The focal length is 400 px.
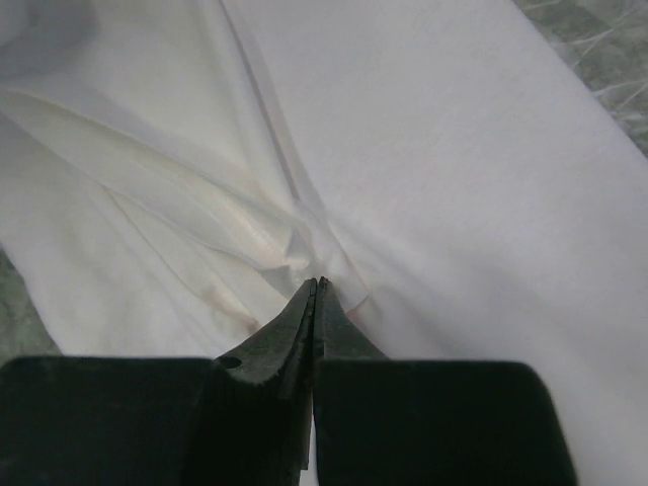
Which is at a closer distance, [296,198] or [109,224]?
[296,198]

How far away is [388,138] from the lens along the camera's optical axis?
15.8cm

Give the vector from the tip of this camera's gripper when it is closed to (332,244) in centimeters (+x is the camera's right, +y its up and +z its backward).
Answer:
(0.6, 1.7, -1.0)

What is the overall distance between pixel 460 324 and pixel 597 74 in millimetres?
106

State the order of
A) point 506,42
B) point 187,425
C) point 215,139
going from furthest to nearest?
1. point 215,139
2. point 506,42
3. point 187,425

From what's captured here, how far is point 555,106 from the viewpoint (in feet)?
0.483

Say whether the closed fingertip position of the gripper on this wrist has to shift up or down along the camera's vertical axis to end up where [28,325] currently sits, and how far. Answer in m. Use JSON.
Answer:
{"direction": "down", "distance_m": 0.026}

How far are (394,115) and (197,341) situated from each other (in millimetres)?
125

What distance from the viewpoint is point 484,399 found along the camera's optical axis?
0.032m

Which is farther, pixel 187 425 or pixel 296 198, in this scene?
pixel 296 198

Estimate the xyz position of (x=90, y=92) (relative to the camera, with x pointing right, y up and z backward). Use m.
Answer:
(-0.112, 0.069, -0.183)

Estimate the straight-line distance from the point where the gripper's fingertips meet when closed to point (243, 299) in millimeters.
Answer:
37

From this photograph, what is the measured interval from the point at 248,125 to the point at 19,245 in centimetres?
12.8

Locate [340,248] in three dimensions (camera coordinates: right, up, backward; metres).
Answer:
(0.003, -0.003, -0.159)

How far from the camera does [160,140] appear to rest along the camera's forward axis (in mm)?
175

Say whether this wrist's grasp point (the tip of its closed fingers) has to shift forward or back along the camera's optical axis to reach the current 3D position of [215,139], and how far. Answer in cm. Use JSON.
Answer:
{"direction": "forward", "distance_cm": 2.2}

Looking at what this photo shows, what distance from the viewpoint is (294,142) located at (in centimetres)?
16.3

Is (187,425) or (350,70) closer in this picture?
(187,425)

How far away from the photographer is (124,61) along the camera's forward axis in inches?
7.19

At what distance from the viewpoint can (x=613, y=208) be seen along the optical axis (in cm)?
14.5

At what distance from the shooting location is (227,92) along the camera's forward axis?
168mm

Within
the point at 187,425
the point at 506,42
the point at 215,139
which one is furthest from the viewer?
the point at 215,139

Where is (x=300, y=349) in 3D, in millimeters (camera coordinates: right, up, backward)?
(-7, -23, -85)

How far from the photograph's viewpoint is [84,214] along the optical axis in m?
0.187

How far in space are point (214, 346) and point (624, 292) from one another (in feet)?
0.530

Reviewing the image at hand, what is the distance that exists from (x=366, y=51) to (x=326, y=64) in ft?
0.055

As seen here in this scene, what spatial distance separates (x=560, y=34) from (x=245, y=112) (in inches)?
4.95
